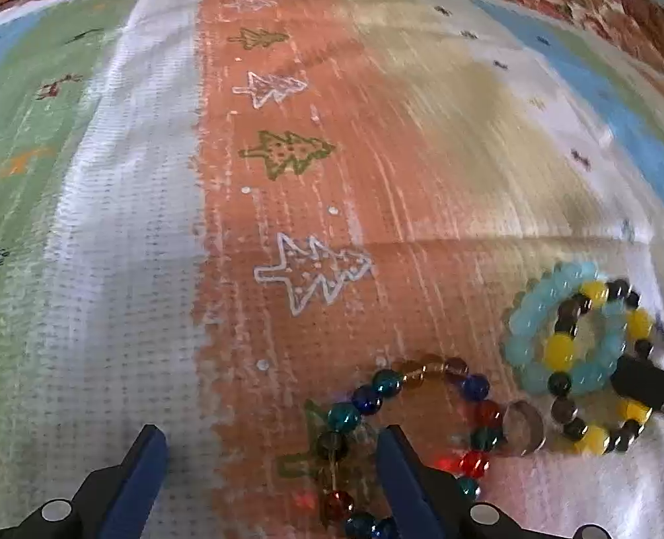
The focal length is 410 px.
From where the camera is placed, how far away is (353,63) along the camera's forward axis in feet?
0.811

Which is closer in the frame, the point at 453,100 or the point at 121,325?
the point at 121,325

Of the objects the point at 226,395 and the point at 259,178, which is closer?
the point at 226,395

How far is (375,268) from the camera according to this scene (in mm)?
154

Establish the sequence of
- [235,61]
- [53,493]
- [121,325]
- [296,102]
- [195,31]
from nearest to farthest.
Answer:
1. [53,493]
2. [121,325]
3. [296,102]
4. [235,61]
5. [195,31]

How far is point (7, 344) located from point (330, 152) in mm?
162

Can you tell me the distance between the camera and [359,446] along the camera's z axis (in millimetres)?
116

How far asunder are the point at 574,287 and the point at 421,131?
0.367 ft

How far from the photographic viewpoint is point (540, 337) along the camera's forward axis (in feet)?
0.482

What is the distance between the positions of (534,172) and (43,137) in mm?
275

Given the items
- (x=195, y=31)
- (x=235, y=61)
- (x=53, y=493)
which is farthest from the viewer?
(x=195, y=31)

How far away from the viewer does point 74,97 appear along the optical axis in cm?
20.3

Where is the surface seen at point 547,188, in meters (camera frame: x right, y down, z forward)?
(0.120, -0.048, 0.201)

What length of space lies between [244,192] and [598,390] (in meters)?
0.173

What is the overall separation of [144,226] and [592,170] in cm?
26.5

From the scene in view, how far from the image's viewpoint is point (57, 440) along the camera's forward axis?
0.317ft

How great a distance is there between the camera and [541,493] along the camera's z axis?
0.114m

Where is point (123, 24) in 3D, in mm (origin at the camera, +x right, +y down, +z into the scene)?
(-162, -218, 267)

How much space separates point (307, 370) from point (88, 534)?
0.084 m

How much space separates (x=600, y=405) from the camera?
13.6 centimetres

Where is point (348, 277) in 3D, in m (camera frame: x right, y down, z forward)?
(0.006, 0.003, 0.150)

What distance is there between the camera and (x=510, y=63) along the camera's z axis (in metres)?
0.301
